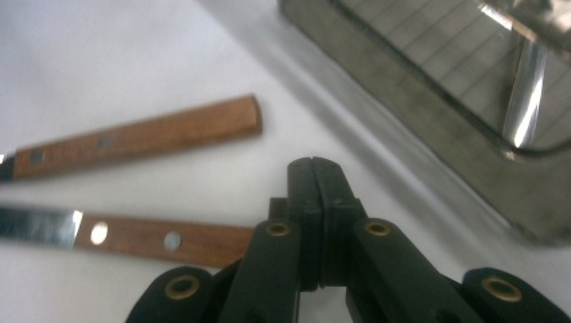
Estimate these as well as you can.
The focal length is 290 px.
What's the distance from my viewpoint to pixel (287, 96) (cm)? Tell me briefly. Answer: The distance from the camera to pixel (287, 96) is 12.6 centimeters.
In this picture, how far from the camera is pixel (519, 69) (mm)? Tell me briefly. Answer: The range from the camera to pixel (519, 69) is 122 millimeters.
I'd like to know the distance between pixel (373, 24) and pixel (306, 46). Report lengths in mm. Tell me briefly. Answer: The real-world distance between pixel (373, 24) and pixel (306, 46) is approximately 32 millimeters.
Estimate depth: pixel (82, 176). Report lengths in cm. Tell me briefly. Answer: Relative to the camera, pixel (82, 176) sits at a depth of 11.9 centimeters.
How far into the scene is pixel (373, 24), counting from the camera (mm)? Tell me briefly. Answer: Relative to the camera, pixel (373, 24) sits at a depth of 132 millimeters.
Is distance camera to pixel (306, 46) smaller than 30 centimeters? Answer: yes
